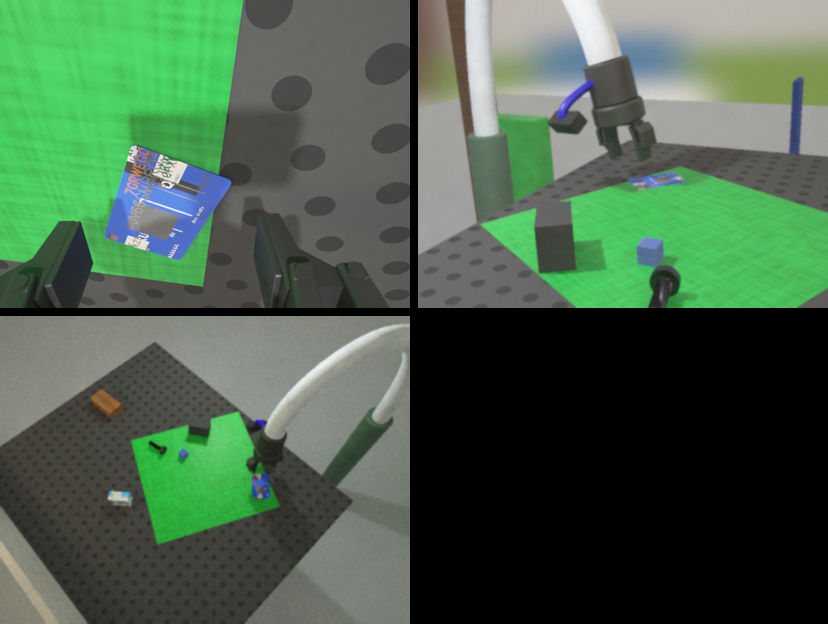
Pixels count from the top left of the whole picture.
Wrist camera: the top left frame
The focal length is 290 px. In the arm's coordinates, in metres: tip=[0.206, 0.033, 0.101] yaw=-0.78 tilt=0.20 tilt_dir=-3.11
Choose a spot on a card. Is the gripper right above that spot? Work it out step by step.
Card: at (162, 203)
Going straight down, the gripper lands at: (189, 161)
Error right in the picture ≈ -0.016 m
Error up in the picture ≈ -0.032 m
Picture right, in the arm's axes = (cos(yaw), sin(yaw)) = (cos(-0.78), sin(-0.78)) = (0.711, -0.703)
Picture up, in the arm's axes = (-sin(yaw), cos(yaw)) = (0.703, 0.711)
Move = error right × picture right + error up × picture up = -0.016 × (0.711, -0.703) + (-0.032) × (0.703, 0.711) = (-0.034, -0.012) m
Target = tip + move = (0.206, 0.033) + (-0.034, -0.012) = (0.172, 0.021) m
Length of the move = √((-0.034)² + (-0.012)²) = 0.036 m
Lined up (within 0.02 m)? 0.036 ≥ 0.02, so no
